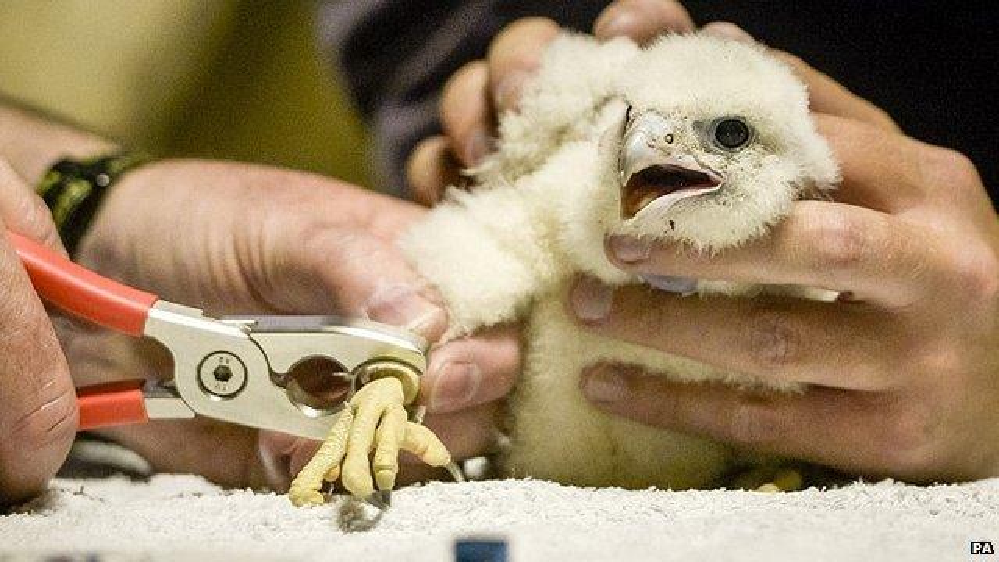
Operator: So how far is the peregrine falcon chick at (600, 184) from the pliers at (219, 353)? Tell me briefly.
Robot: Around 11.2 centimeters.
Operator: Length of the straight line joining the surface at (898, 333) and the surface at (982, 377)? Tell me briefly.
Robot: 4.2 centimeters or so.
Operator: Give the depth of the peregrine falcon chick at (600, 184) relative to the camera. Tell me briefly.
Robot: Looks like 45.0 centimeters.
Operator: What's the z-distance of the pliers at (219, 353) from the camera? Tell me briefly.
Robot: That's 44.1 centimeters.
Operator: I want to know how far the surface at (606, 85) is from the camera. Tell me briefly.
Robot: Maybe 48.5 centimeters.
